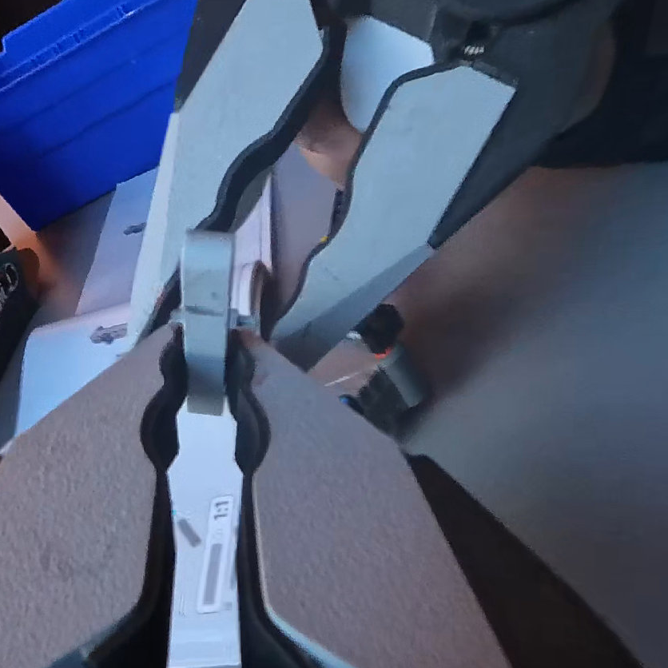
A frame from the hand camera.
Operator: Checking: how far is the spot at (166, 538) from my camera right now in centimeters?
Robot: 7.8
Operator: Which is farther out, the spot at (72, 530) or the spot at (198, 120)?
Robot: spot at (198, 120)
Operator: At what distance from the camera does the spot at (556, 465) appear in centimeters?
Robot: 21.4
Operator: what depth is the spot at (606, 460) at
Answer in centimeters.
Robot: 21.1
Operator: Estimate how far from the lens the spot at (391, 384) is. Answer in centimeters.
Robot: 22.6
Operator: what depth is the spot at (650, 234) at
Answer in centimeters.
Robot: 27.8
